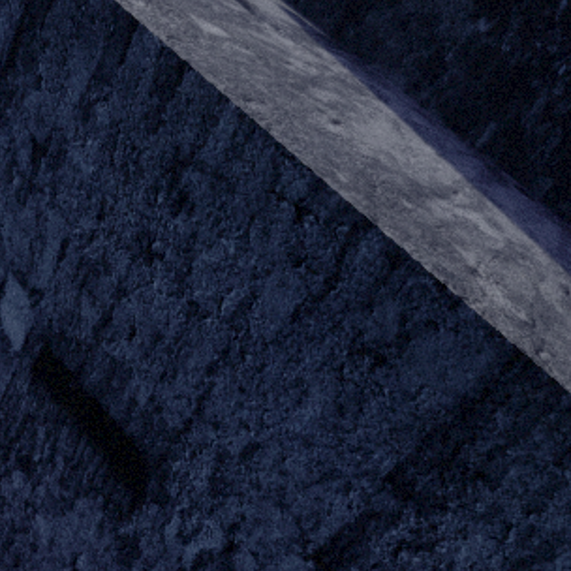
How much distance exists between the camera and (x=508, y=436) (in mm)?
1786

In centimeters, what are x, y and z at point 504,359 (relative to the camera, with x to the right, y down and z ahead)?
(68, 23, 175)

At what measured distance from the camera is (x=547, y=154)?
12.5 feet

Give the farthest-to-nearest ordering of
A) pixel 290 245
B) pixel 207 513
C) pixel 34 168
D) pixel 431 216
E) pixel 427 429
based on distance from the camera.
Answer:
pixel 34 168 → pixel 207 513 → pixel 431 216 → pixel 290 245 → pixel 427 429

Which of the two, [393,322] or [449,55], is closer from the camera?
[393,322]

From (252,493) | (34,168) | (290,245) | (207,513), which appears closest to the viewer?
(290,245)

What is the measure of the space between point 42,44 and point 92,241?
823 millimetres

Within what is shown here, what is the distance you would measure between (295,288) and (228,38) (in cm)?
137

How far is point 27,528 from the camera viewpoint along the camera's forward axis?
3.45 meters

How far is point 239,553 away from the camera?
2.56 m

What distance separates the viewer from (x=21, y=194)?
2.96 metres

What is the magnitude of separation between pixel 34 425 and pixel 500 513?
237 cm

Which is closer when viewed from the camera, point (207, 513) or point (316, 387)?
point (316, 387)

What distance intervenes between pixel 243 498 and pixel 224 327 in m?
0.72

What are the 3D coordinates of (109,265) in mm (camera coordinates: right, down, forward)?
(-716, -78, 2709)

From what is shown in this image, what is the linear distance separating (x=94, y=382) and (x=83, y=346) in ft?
0.56

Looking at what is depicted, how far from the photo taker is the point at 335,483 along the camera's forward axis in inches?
87.0

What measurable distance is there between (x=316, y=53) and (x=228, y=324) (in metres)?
2.10

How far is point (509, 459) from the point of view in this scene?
179 cm

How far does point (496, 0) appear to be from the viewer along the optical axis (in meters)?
3.84

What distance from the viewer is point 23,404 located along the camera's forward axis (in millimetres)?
3259

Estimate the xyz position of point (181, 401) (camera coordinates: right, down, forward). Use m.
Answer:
(-0.41, 0.49, 2.60)

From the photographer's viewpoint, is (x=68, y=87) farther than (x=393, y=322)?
Yes
